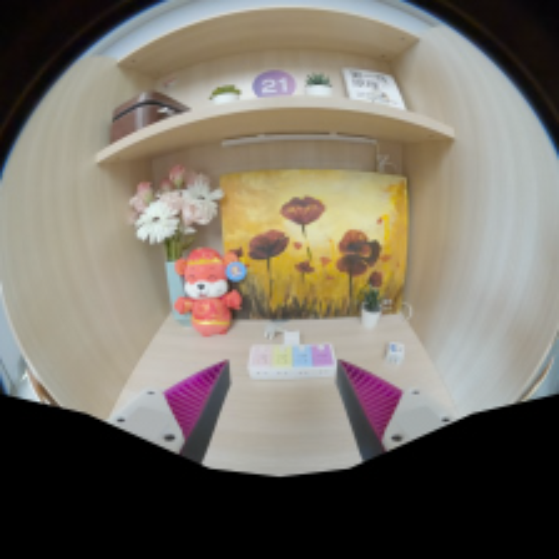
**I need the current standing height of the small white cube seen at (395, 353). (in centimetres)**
2.5 cm

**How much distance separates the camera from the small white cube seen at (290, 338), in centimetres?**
49.6 cm

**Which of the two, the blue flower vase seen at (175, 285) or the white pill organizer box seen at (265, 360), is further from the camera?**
The blue flower vase

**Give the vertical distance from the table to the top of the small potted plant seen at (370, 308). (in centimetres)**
10.2 cm

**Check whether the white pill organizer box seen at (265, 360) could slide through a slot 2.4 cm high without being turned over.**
No

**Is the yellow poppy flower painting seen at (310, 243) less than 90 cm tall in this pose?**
Yes

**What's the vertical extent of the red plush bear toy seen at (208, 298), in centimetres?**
21.1 cm

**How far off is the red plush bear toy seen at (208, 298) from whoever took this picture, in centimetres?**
51.8 cm

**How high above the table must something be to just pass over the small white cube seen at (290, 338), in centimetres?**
3.6 cm

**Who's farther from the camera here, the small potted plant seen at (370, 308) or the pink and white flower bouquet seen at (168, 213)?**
The small potted plant

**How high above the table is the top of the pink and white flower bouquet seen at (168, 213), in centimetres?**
41.6 cm

